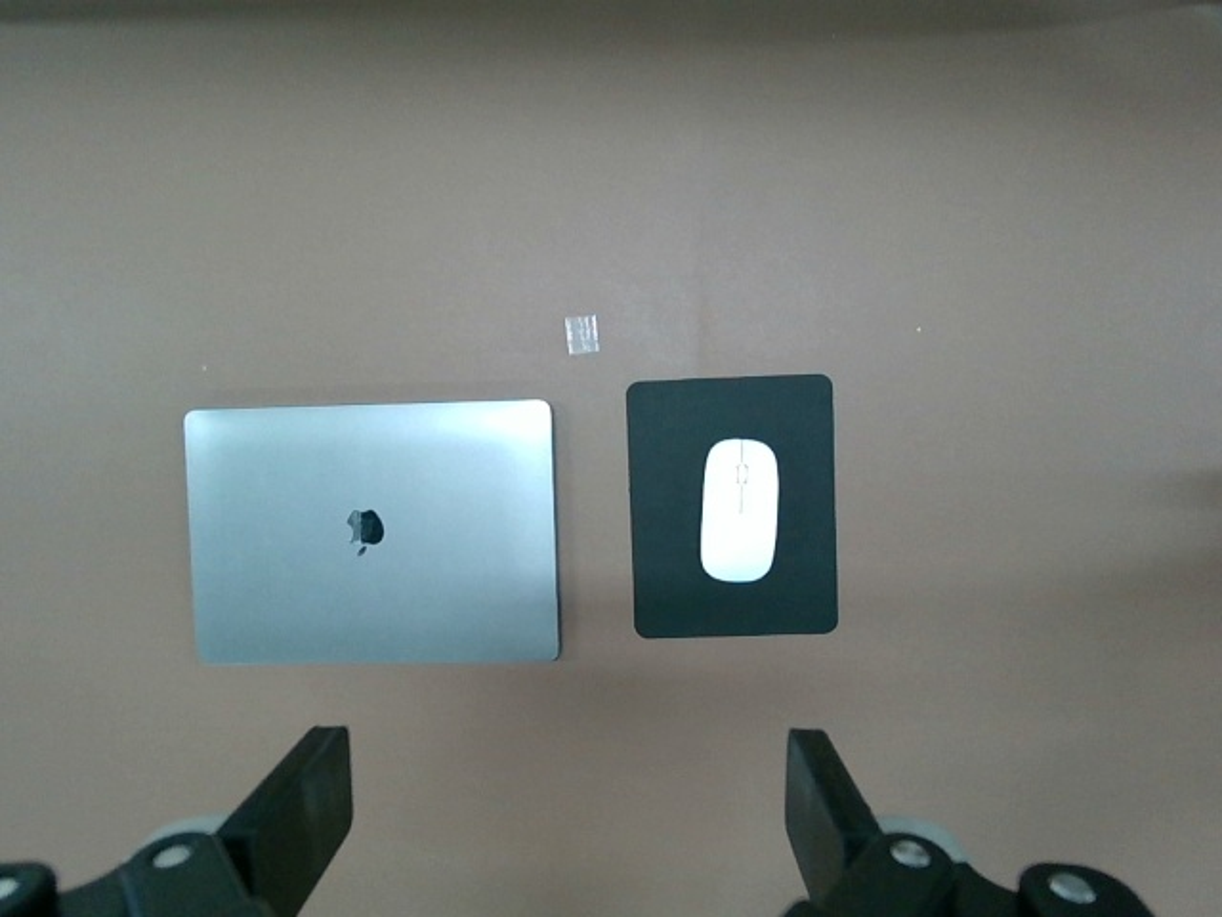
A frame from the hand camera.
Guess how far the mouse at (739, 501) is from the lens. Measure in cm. Around 59.1 cm.
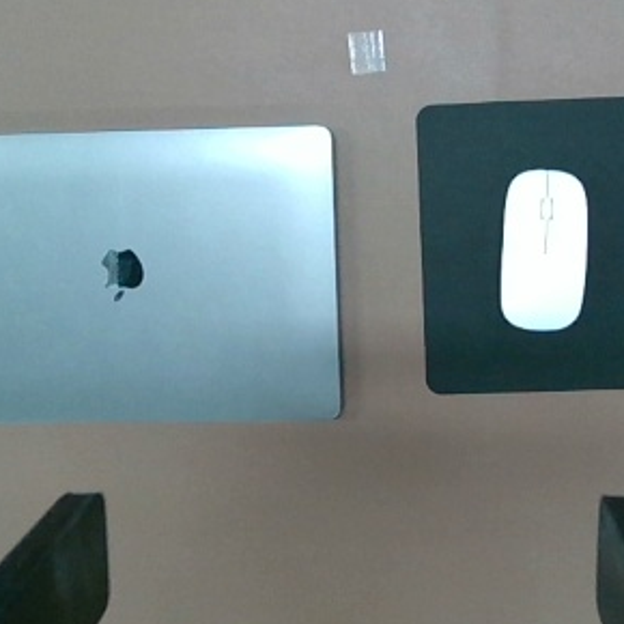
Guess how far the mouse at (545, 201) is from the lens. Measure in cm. Around 59.0 cm.
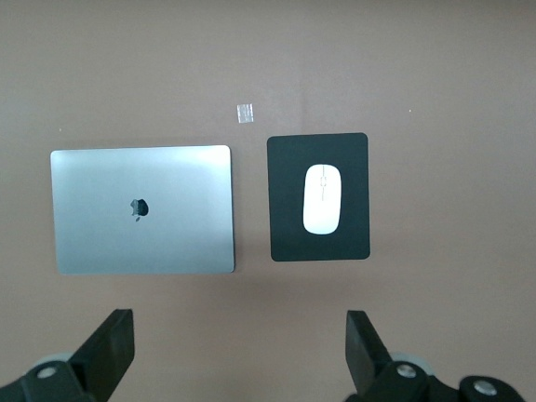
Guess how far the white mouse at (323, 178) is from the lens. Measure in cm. Around 58.8 cm.
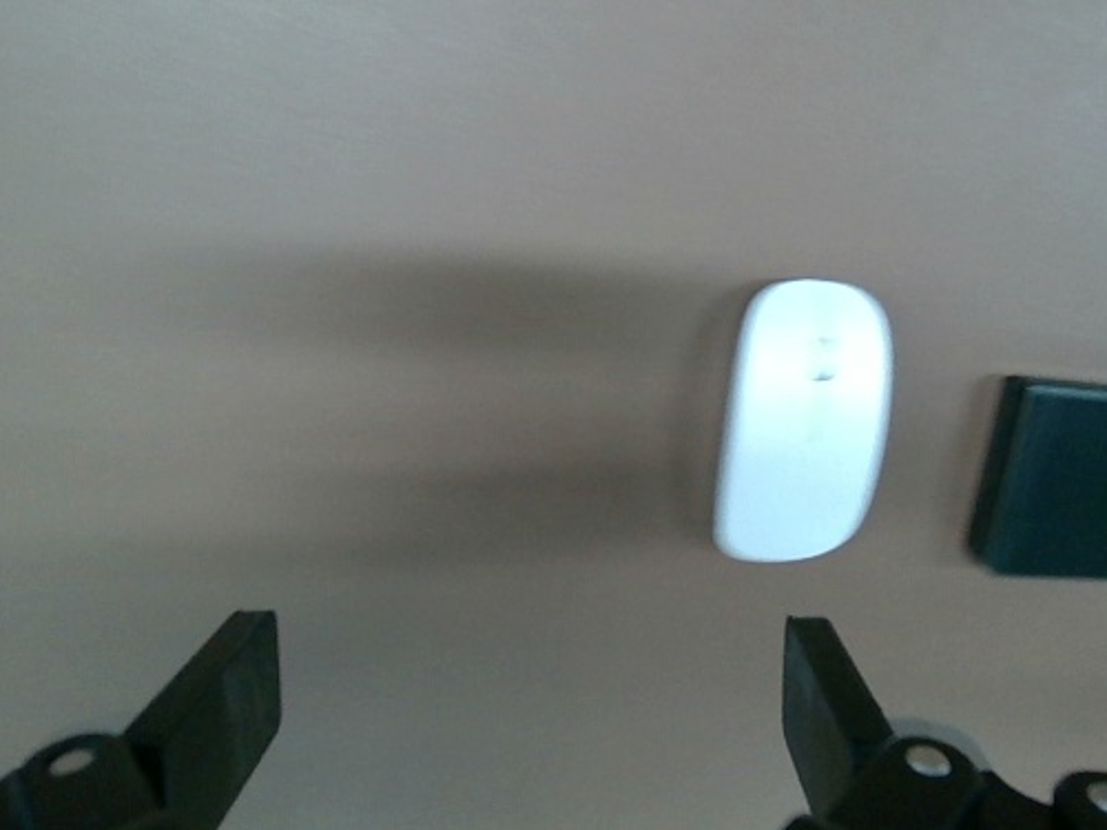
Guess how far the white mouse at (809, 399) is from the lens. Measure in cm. Around 31.1 cm.
